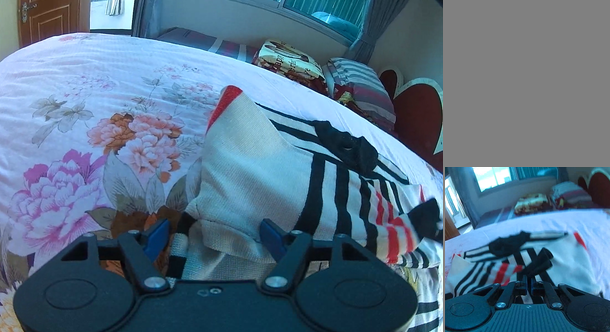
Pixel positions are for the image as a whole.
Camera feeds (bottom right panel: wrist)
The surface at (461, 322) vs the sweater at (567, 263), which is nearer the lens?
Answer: The surface at (461, 322).
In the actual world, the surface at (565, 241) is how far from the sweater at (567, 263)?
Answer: 6.9 centimetres.
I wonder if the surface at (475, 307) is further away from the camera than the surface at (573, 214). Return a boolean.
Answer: False
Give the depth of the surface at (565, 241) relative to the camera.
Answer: 24.6 centimetres.
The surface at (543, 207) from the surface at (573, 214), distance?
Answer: 78.6 centimetres.
